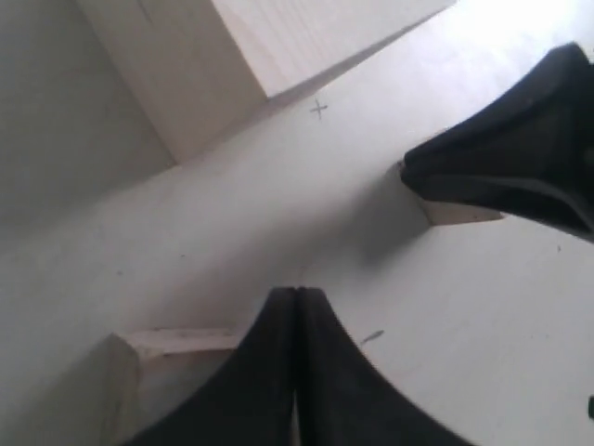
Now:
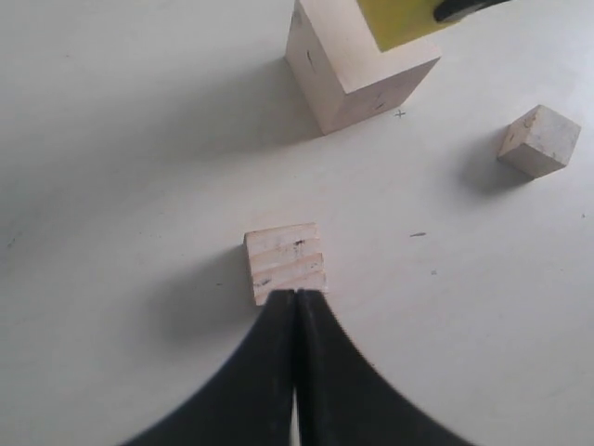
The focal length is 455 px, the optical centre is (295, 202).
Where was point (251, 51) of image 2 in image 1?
out of view
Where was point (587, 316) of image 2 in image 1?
[587, 387]
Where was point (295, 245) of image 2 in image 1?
out of view
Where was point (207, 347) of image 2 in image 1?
out of view
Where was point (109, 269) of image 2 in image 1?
out of view
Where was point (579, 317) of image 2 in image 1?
[579, 392]
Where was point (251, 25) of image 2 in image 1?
out of view
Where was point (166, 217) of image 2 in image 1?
out of view
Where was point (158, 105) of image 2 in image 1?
out of view
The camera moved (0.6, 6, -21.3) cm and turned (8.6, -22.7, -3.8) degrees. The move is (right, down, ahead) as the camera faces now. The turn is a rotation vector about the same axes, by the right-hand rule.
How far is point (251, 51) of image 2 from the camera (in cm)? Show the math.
In image 1: out of view, so can't triangulate
Depth by eye ≈ 39.1 cm
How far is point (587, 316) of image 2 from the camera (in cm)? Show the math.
In image 1: (587, 387)
Lens distortion: small
With the camera's turn undone = (587, 387) rotated by (-8.6, 22.7, 3.8) degrees = (992, 638)
Disparity in x = 992 − 587 = 405 px
Pixels from centre = 992 − 295 = 697 px
Depth = (focal length × move right − pixels from centre × move ahead) / disparity = (455 × 0.6 − 697 × (-21.3)) / 405 = (273 − (-14846.1)) / 405 = 15119.1 / 405 = 37.3 cm
